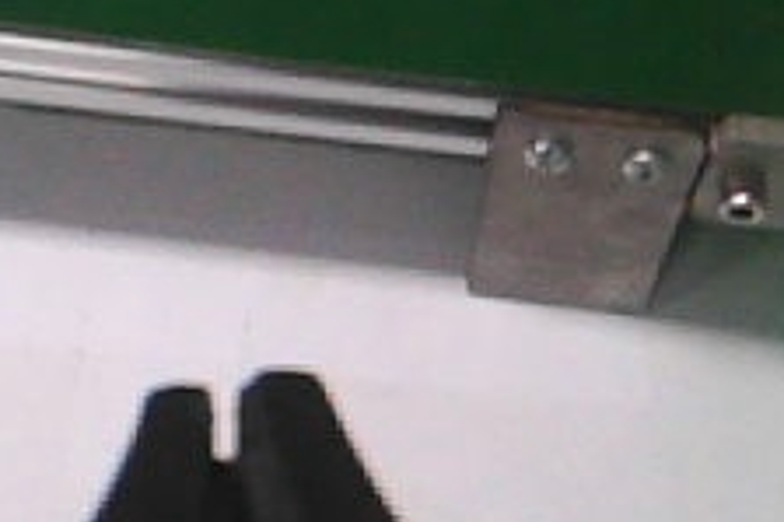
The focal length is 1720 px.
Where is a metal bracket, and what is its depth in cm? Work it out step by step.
Position in the image: (586, 187)
Endpoints: (484, 192), (681, 221)
Size in pixels = √((681 − 484)² + (221 − 192)²) = 199 px
Actual size ≈ 3.3 cm
Depth = focal length × actual size ÷ size in pixels = 1720 × 3.3 ÷ 199 = 28.5 cm
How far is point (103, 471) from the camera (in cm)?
31.1
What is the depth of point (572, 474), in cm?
30.9
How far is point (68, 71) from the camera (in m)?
0.279
